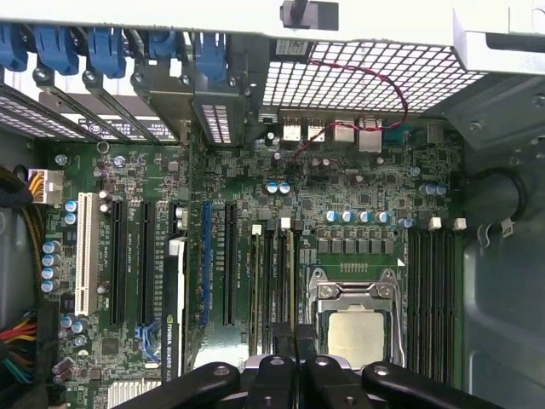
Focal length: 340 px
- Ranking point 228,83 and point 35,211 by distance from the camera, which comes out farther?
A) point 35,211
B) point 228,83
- A
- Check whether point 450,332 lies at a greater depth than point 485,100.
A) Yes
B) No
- A
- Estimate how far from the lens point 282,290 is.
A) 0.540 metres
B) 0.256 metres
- B
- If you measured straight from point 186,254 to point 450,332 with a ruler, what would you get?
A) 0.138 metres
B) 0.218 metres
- B
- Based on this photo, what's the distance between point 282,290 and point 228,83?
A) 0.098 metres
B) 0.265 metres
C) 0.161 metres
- C
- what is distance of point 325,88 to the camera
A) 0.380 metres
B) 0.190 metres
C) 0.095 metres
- B
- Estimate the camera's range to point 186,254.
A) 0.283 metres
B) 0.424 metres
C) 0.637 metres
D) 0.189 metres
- D
